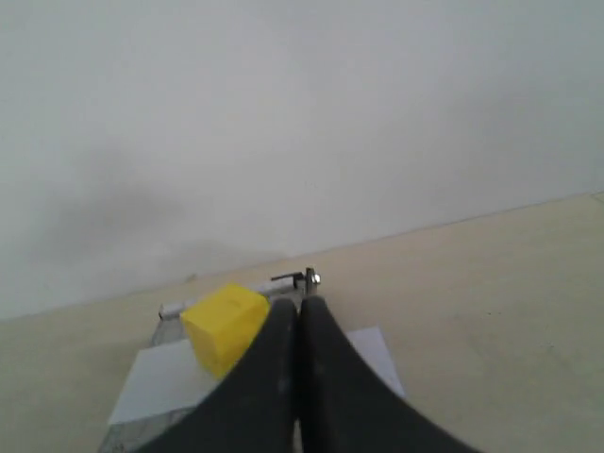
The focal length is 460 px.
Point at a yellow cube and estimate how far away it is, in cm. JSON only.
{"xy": [223, 323], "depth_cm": 39.9}
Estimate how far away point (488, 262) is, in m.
0.561
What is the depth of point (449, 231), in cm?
65.8
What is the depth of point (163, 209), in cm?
66.3
